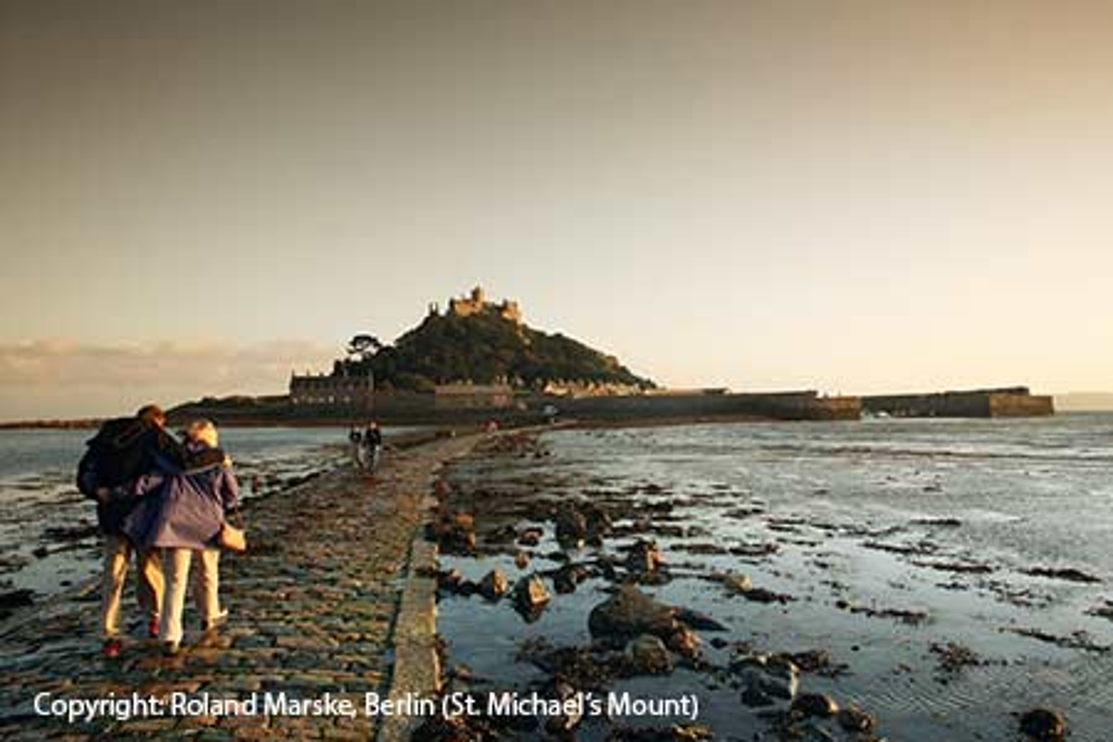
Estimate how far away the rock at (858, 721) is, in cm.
614.8
